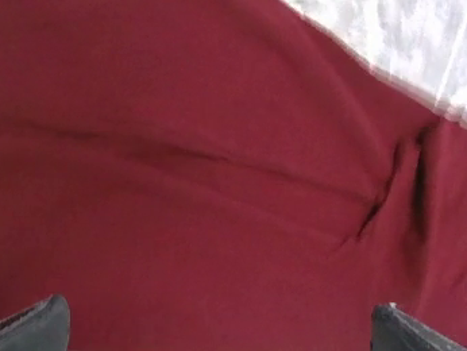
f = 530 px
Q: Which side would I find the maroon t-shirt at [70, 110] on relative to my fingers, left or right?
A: Left
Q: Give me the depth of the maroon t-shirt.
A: Around 26.1 cm
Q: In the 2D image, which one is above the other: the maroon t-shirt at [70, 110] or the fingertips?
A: The maroon t-shirt at [70, 110]
